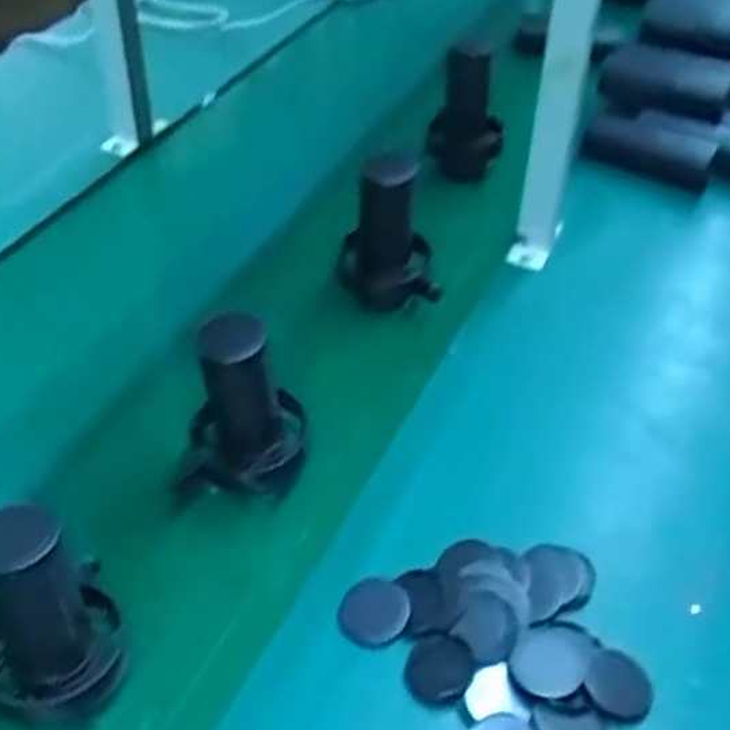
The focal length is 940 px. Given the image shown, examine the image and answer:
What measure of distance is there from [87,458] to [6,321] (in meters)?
0.28

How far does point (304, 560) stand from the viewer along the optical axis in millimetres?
824

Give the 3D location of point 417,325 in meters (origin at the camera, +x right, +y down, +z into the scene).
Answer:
(0.059, -0.045, 1.060)

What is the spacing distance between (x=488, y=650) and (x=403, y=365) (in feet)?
1.57

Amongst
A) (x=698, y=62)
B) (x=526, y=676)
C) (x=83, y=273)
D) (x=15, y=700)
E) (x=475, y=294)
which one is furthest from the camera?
(x=83, y=273)

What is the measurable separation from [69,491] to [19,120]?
2.151 feet

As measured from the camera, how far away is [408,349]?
42.52 inches

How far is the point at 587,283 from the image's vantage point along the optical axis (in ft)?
3.46

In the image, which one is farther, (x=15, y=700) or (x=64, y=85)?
(x=64, y=85)

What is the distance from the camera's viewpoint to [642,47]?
1458 mm

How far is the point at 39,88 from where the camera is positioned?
1.39m

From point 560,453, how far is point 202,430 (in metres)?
0.50

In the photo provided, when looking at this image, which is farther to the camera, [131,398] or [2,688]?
[131,398]

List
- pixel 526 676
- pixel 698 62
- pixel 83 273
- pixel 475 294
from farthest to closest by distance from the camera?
pixel 83 273 → pixel 698 62 → pixel 475 294 → pixel 526 676

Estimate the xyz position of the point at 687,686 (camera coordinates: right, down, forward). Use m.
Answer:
(0.409, 0.407, 1.185)

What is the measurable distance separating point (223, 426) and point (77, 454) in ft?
3.24

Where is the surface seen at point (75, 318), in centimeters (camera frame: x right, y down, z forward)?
(-46.9, -7.5, 151.5)

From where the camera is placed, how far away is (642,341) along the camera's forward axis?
1061 mm

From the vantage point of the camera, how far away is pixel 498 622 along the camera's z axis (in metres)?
0.68

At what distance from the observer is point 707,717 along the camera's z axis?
119.1cm

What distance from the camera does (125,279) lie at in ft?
4.67

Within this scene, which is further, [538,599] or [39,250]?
[39,250]

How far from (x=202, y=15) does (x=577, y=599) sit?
4.004ft
